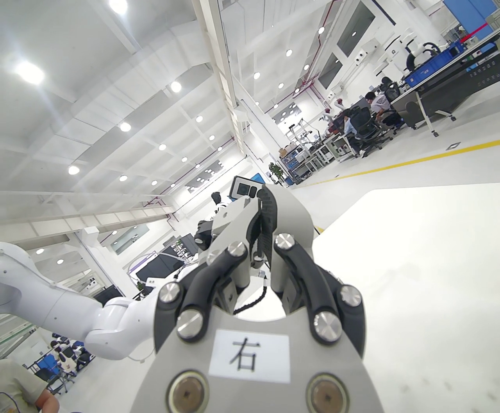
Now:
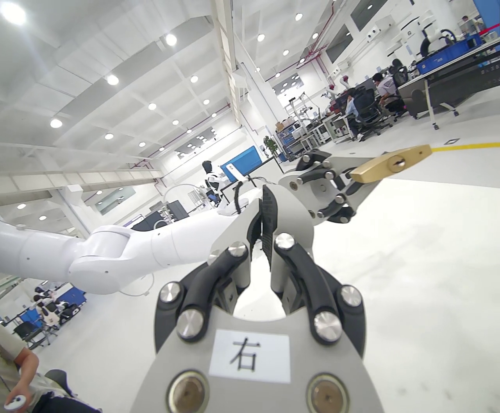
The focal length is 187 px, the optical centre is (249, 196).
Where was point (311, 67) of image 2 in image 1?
[306, 95]
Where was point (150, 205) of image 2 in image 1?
[163, 240]
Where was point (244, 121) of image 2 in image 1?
[248, 151]
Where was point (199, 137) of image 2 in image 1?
[207, 170]
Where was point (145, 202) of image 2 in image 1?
[158, 238]
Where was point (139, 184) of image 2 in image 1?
[152, 220]
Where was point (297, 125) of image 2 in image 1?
[300, 149]
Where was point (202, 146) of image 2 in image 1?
[211, 179]
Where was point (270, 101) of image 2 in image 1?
[271, 130]
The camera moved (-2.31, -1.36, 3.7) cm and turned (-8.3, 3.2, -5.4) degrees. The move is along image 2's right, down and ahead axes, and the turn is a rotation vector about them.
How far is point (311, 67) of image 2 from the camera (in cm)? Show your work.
In image 1: (306, 95)
Lens distortion: small
Corrected for the turn = (306, 95) rotated by (8.3, -3.2, 5.4) degrees = (311, 65)
Disparity in y = 65 - 67 = -2 px, too small to triangulate
Estimated depth ≈ 612.5 cm
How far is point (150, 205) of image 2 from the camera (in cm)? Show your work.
In image 1: (163, 240)
Lens distortion: small
Corrected for the turn = (163, 240) rotated by (8.3, -3.2, 5.4) degrees = (149, 204)
Disparity in x = 149 - 150 = -1 px, too small to triangulate
Estimated depth ≈ 627.4 cm
